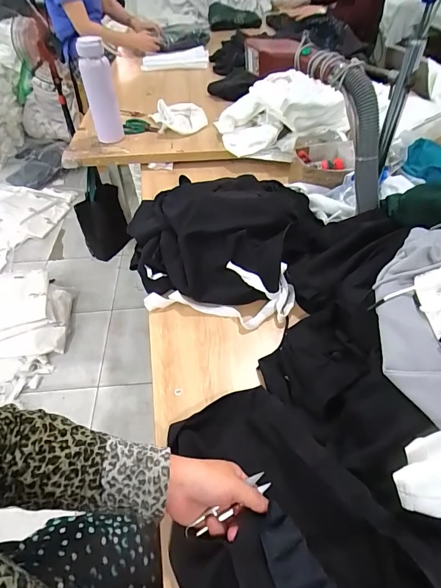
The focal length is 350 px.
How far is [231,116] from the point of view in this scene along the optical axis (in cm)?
103.8

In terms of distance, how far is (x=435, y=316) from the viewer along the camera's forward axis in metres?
0.452

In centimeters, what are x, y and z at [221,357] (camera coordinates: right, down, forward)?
(0.2, 10.7, 59.5)

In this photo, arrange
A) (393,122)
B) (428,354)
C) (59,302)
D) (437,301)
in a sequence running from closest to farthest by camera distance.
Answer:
(428,354)
(437,301)
(393,122)
(59,302)

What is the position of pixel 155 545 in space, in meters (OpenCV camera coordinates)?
(-0.091, 0.351, 0.491)

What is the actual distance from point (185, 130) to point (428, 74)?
3.136ft

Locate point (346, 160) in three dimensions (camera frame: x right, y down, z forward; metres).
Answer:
(0.328, -0.350, 0.919)

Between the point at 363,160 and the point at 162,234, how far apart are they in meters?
0.410

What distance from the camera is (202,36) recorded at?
77.98 inches

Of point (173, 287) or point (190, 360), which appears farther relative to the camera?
point (173, 287)

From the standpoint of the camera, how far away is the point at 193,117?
1.160m

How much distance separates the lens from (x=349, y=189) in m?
0.850

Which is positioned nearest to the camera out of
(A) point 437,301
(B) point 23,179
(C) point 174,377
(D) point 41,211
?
(A) point 437,301

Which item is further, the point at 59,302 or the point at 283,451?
the point at 59,302

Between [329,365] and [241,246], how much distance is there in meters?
0.282

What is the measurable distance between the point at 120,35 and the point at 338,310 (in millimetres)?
2058

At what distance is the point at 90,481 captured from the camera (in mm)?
356

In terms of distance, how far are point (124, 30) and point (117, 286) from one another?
4.354ft

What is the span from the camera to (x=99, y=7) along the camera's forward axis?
177.6cm

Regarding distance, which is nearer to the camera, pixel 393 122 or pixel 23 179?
pixel 393 122

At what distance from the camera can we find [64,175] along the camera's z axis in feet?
7.449

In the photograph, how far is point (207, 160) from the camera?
1033 mm

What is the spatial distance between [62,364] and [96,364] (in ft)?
0.465
